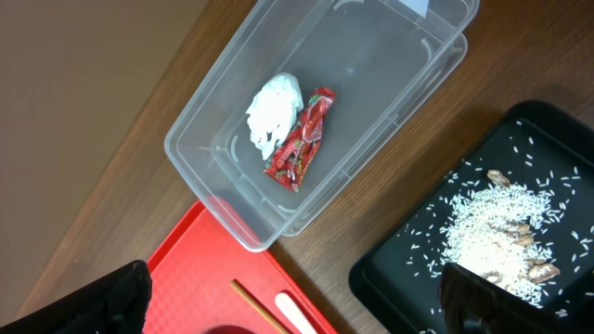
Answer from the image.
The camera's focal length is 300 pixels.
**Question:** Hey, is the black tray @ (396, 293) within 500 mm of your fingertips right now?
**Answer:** Yes

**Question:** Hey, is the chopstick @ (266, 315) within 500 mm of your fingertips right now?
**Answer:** Yes

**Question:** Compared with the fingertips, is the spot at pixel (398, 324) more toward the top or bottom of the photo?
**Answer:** Bottom

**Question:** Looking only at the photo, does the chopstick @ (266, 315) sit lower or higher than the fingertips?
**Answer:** Lower

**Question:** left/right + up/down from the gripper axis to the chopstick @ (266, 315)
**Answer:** 39 mm to the left / 287 mm down

